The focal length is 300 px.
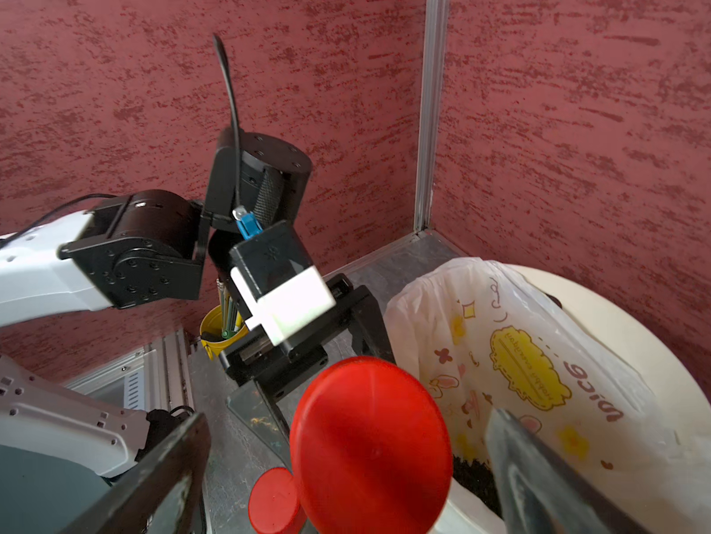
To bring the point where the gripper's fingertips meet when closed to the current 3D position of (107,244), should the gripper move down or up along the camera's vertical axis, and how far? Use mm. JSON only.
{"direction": "up", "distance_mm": 63}

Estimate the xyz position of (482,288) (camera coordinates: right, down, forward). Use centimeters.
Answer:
(15.7, 2.5, 37.6)

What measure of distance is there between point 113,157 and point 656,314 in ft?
3.00

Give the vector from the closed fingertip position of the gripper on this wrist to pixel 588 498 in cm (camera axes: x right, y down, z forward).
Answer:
(5.1, -0.5, -3.2)

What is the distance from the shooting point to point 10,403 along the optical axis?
0.930 ft

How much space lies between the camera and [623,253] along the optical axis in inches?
19.89

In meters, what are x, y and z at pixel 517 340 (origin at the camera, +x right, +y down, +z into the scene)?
(0.202, 0.085, 0.383)

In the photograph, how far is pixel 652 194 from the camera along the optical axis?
440mm

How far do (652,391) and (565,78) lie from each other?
430 mm

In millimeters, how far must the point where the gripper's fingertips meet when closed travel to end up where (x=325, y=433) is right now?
21

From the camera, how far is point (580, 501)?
0.06 metres

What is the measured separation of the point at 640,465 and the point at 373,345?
28.8 cm

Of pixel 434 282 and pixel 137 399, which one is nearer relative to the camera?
pixel 434 282

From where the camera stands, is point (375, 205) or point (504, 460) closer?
point (504, 460)

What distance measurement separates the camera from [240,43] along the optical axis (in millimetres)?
482

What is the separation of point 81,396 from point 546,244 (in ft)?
2.59

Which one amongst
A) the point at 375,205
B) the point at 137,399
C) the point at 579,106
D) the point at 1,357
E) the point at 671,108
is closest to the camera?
the point at 1,357

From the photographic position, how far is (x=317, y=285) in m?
0.14

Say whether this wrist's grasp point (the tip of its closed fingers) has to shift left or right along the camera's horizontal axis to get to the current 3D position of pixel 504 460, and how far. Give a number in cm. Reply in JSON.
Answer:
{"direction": "right", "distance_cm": 4.6}

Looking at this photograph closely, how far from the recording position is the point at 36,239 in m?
0.20

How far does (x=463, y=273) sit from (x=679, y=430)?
0.703ft

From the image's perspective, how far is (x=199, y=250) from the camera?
219 mm

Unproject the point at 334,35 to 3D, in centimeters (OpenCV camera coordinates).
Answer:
(-4.0, -40.2, 55.0)

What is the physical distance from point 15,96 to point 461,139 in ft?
2.56

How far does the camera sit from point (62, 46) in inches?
15.11

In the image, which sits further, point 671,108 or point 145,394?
point 145,394

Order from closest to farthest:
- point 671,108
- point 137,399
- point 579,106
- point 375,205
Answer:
point 671,108 → point 579,106 → point 137,399 → point 375,205
